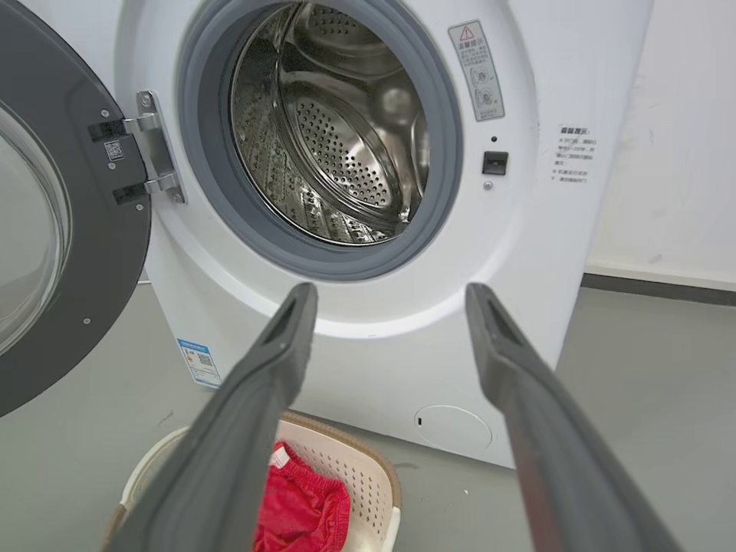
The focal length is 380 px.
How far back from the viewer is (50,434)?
71.2 centimetres

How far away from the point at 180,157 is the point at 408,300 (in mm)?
343

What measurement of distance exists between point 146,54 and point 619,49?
0.48m

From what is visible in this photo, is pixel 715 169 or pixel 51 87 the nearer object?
pixel 51 87

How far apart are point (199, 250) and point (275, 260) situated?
0.12 m

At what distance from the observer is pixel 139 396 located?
774 millimetres

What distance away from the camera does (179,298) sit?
0.61 meters

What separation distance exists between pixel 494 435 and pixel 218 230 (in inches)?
19.12

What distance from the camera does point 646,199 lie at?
0.83m

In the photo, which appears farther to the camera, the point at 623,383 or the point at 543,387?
the point at 623,383

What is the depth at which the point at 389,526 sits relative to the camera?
0.39 m

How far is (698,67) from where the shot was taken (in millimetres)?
686

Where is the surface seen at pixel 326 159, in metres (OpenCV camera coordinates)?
(-0.093, -0.255, 0.834)

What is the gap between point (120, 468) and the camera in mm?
642

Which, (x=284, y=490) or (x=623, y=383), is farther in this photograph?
(x=623, y=383)

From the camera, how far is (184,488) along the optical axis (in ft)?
0.19

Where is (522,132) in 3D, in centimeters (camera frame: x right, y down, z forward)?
(13.9, -13.0, 33.4)

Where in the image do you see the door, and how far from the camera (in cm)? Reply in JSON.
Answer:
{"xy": [103, 252], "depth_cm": 45.4}
